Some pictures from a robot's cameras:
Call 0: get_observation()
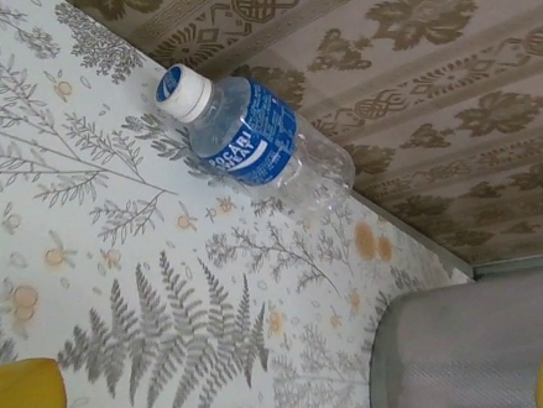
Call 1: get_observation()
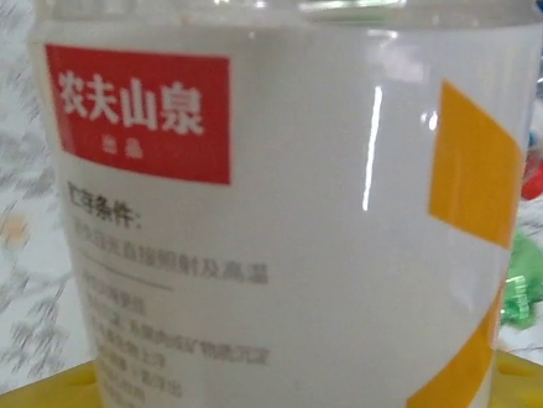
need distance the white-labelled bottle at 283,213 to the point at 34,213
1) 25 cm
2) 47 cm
1

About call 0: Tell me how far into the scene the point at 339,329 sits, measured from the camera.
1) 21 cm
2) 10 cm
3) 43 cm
3

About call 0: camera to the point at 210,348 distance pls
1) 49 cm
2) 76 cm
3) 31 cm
3

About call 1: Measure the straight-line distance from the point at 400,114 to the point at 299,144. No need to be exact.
1 cm

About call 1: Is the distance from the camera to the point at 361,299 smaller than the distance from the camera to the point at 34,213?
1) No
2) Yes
2

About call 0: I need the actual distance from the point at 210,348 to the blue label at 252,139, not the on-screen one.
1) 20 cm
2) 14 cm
2

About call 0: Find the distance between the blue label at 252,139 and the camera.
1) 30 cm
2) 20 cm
1

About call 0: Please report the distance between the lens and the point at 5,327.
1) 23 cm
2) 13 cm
1

